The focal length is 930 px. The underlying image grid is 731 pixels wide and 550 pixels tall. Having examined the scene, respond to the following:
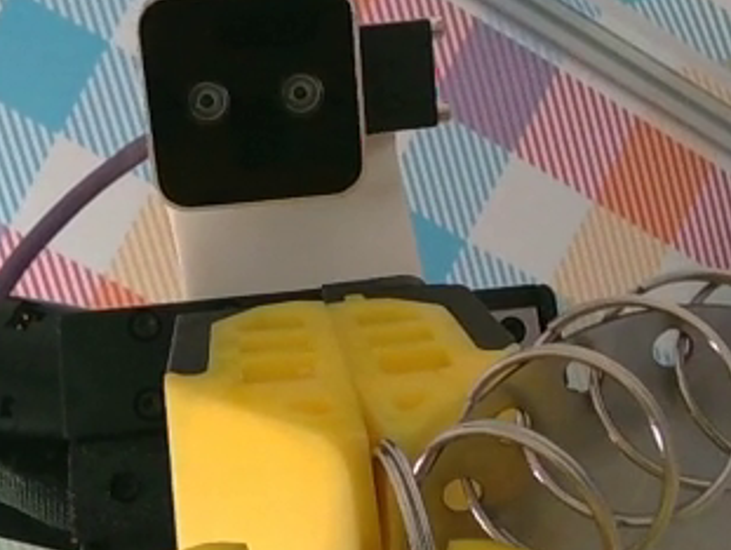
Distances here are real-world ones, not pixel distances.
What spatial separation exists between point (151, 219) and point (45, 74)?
0.482ft

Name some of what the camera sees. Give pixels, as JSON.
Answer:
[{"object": "held ring", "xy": [403, 548]}]

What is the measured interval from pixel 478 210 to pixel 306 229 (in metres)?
0.638

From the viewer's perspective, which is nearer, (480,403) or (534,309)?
(480,403)

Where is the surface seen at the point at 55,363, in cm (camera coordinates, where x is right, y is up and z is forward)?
(-8.3, -2.3, 24.4)

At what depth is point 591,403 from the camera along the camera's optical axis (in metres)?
0.128

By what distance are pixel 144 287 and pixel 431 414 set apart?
0.690 m

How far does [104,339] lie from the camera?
0.174m

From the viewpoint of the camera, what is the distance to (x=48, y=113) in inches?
29.35

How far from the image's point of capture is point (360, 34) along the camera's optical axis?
0.181 m

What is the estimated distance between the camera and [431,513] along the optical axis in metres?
0.104

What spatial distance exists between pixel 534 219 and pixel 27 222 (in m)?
0.438

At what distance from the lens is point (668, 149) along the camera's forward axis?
2.787 feet

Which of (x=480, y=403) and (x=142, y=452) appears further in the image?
(x=142, y=452)

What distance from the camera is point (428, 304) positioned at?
0.528 ft

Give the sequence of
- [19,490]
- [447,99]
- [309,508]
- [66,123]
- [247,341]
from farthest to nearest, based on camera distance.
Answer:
[447,99] → [66,123] → [19,490] → [247,341] → [309,508]

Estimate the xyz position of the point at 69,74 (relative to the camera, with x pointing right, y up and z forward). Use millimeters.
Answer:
(-244, 166, 745)

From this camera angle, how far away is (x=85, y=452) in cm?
17.5
